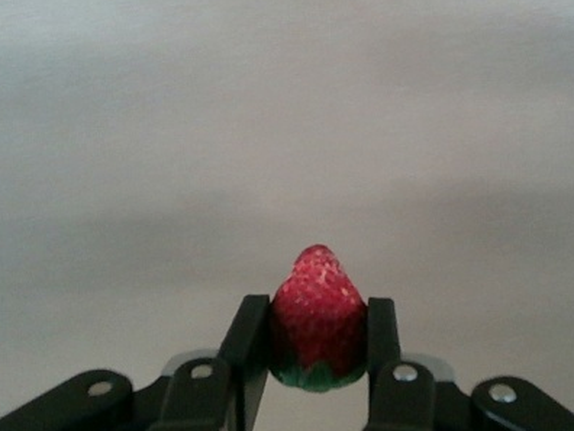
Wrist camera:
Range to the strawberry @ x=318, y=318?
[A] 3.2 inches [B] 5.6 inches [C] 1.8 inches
B
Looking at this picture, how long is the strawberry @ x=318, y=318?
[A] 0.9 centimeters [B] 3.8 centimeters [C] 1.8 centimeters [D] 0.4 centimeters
B
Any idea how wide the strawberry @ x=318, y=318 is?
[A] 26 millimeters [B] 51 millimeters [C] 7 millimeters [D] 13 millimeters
A
